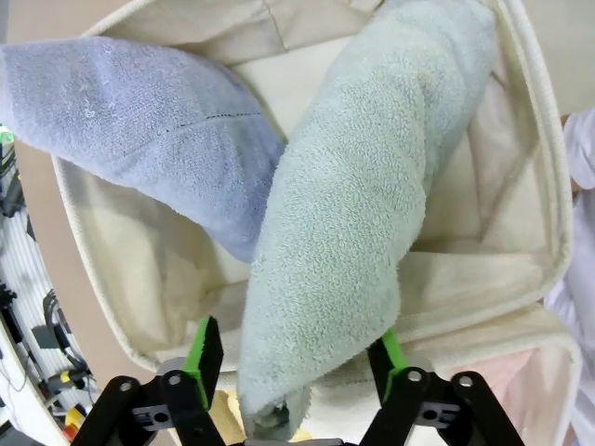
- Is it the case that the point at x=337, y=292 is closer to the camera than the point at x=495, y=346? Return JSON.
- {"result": true}
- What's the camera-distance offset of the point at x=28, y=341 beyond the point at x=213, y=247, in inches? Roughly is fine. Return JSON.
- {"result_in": 15}
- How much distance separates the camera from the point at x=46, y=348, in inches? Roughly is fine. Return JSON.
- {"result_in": 26}
